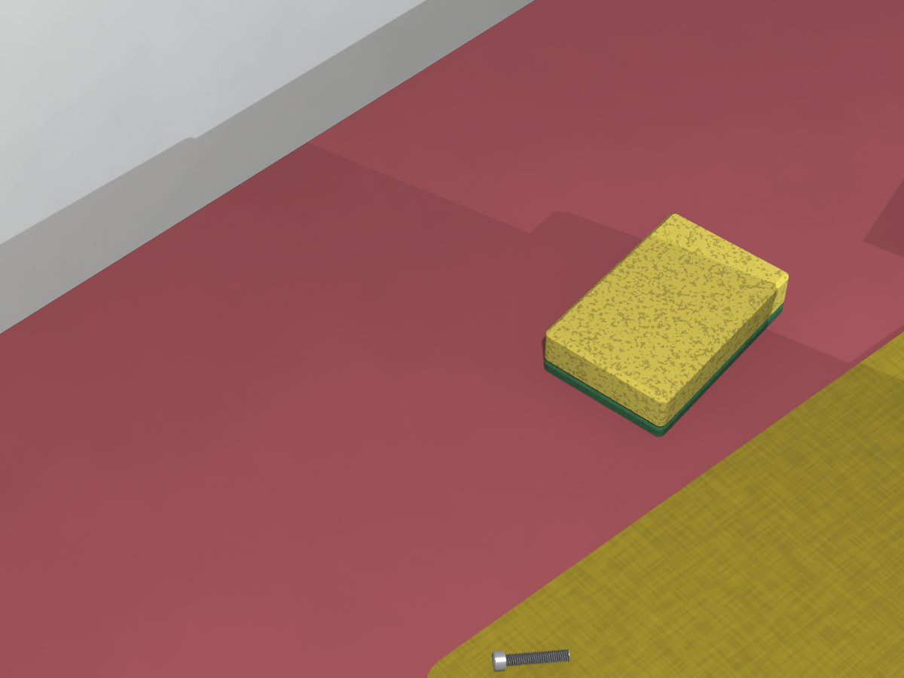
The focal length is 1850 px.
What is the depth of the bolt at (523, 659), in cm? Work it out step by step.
True size: about 3.1 cm
Edge pixels: (493, 660), (569, 658)
Apparent size = sqrt((569 - 493)^2 + (660 - 658)^2) = 76 px
Distance from the camera = focal length * true size / apparent size = 1850 * 3.1 / 76 = 75.5 cm
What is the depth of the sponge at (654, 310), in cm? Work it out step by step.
True size: about 6.9 cm
Edge pixels: (612, 269), (721, 374)
Apparent size = sqrt((721 - 612)^2 + (374 - 269)^2) = 151 px
Distance from the camera = focal length * true size / apparent size = 1850 * 6.9 / 151 = 84.5 cm
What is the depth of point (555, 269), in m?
0.883
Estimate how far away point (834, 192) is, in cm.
91.9
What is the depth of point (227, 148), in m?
1.009
